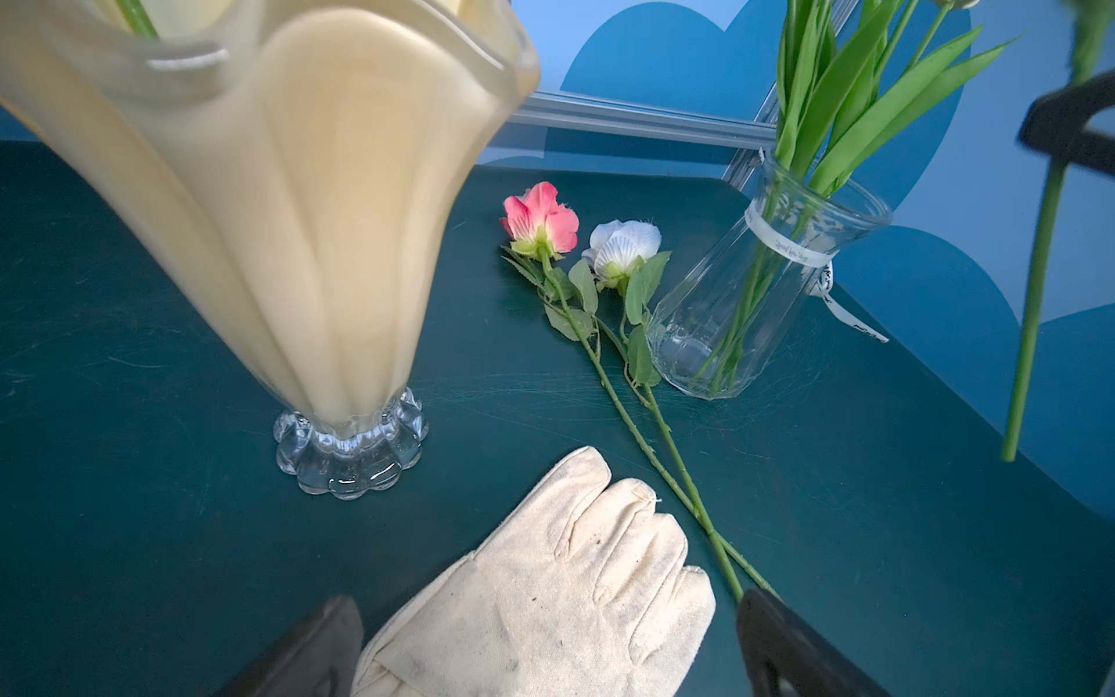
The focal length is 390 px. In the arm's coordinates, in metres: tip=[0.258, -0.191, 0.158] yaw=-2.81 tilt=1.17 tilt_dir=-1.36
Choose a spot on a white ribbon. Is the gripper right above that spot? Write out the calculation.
White ribbon: at (772, 238)
Where the gripper would land: (477, 657)
Error right in the image ≈ 0.162 m
Error up in the image ≈ 0.215 m
Image right, in the arm's axes = (cos(yaw), sin(yaw)) = (cos(-2.81), sin(-2.81)) = (-0.946, -0.326)
Image up, in the arm's axes = (-sin(yaw), cos(yaw)) = (0.326, -0.946)
Move = error right × image right + error up × image up = 0.162 × (-0.946, -0.326) + 0.215 × (0.326, -0.946) = (-0.083, -0.256) m
Goal = tip + move = (0.258, -0.191) + (-0.083, -0.256) = (0.175, -0.447) m
Distance to move = √((-0.083)² + (-0.256)²) = 0.269 m
Lined up (within 0.02 m)? 0.269 ≥ 0.02, so no
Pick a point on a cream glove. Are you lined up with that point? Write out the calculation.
Cream glove: at (575, 608)
Where the gripper would land: (477, 657)
Error right in the image ≈ 0.055 m
Error up in the image ≈ 0.023 m
Image right, in the arm's axes = (cos(yaw), sin(yaw)) = (cos(-2.81), sin(-2.81)) = (-0.946, -0.326)
Image up, in the arm's axes = (-sin(yaw), cos(yaw)) = (0.326, -0.946)
Move = error right × image right + error up × image up = 0.055 × (-0.946, -0.326) + 0.023 × (0.326, -0.946) = (-0.045, -0.040) m
Goal = tip + move = (0.258, -0.191) + (-0.045, -0.040) = (0.213, -0.231) m
Distance to move = √((-0.045)² + (-0.040)²) = 0.060 m
Lined up (within 0.02 m)? 0.060 ≥ 0.02, so no
